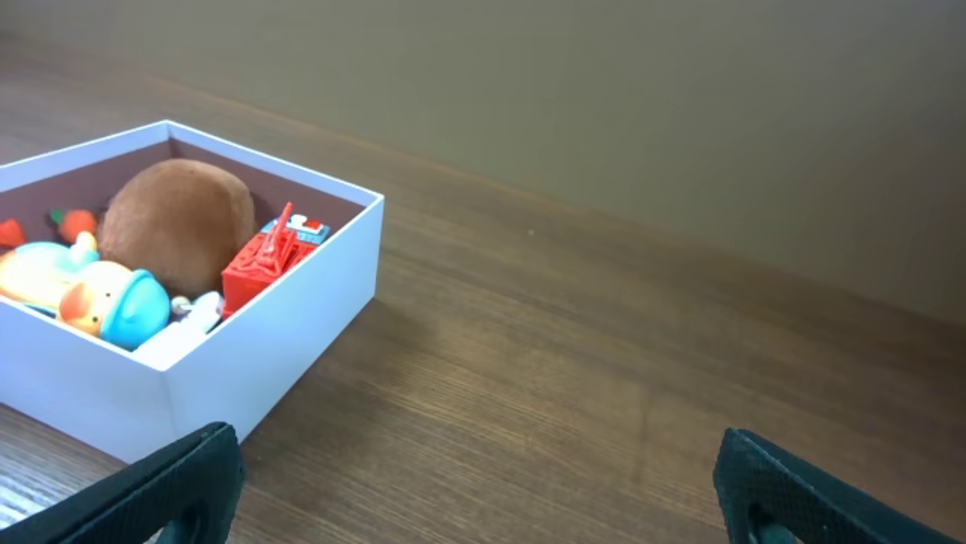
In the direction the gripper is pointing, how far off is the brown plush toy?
21.4 cm
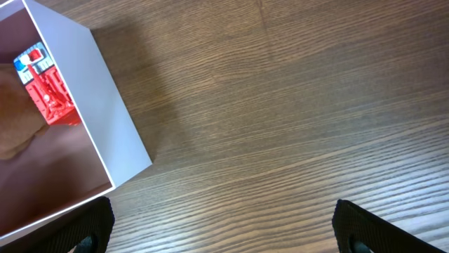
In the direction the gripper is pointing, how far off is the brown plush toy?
15.6 cm
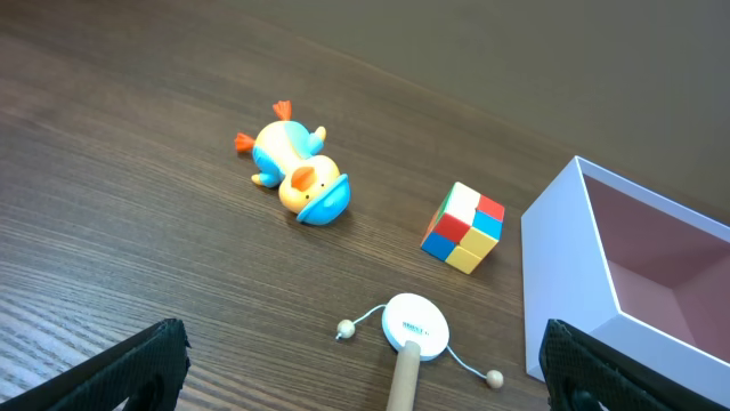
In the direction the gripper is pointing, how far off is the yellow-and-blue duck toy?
19.5 cm
